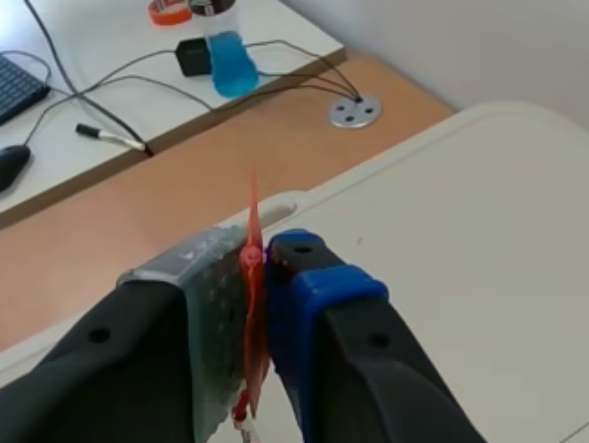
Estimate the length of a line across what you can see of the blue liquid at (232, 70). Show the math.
True size ≈ 9.4 cm
Endpoints: (220, 33), (241, 95)
Size in pixels = sqrt((241 - 220)^2 + (95 - 33)^2) = 65 px
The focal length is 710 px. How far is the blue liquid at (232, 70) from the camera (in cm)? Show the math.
Distance from the camera = focal length * true size / size in pixels = 710 * 9.4 / 65 = 102.7 cm
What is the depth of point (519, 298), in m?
0.454
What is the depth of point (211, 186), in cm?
93.5
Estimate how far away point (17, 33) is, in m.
1.326
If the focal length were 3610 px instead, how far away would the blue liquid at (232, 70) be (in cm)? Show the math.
Distance from the camera = focal length * true size / size in pixels = 3610 * 9.4 / 65 = 522.1 cm
